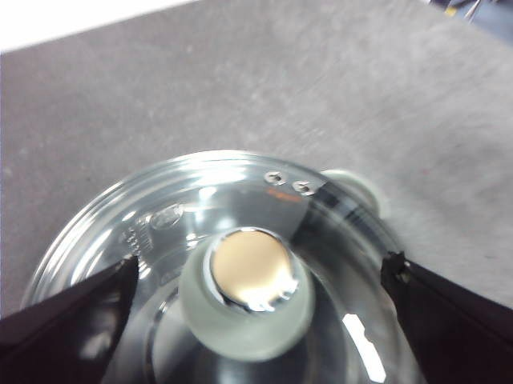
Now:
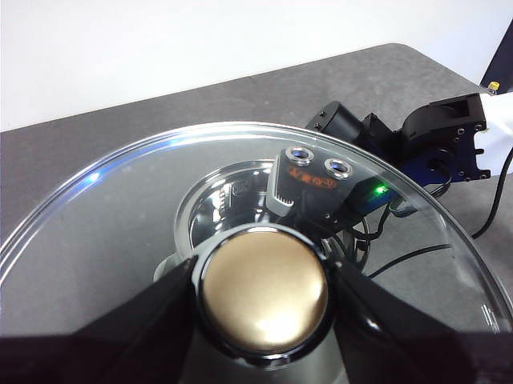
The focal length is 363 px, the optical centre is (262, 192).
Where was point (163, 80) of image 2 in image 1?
[20, 22]
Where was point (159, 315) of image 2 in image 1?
on the gripper
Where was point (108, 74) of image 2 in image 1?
out of view
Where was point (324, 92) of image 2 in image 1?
[268, 30]
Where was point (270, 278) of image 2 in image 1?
moved
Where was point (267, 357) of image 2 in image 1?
moved
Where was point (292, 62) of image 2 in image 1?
out of view
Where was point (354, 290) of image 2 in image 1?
on the gripper
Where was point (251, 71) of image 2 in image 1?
[160, 2]
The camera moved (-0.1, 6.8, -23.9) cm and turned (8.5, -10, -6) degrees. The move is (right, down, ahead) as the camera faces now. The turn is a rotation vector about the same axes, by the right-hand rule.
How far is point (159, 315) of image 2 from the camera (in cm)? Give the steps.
Same point in image 1: it moves with the camera, so can't triangulate
Depth ≈ 8.9 cm
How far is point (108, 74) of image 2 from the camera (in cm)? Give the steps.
Same point in image 1: out of view, so can't triangulate
Depth ≈ 78.7 cm
